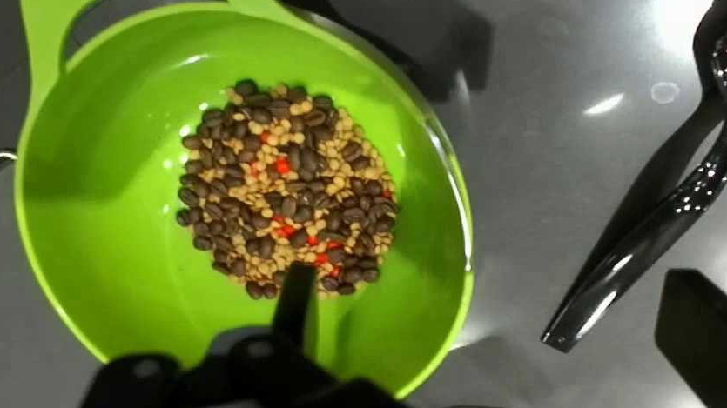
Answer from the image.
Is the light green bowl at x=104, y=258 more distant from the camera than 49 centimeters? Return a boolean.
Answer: false
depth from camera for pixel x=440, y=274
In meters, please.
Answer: 0.280 meters or so.
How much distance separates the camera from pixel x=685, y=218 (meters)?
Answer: Looks like 0.291 meters.
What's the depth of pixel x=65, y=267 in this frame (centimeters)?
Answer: Roughly 28.8 centimeters from the viewpoint.
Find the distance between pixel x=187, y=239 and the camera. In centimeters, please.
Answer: Maybe 34.4 centimeters.
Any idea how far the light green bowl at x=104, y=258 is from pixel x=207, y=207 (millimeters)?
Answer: Best guess: 56 millimeters.
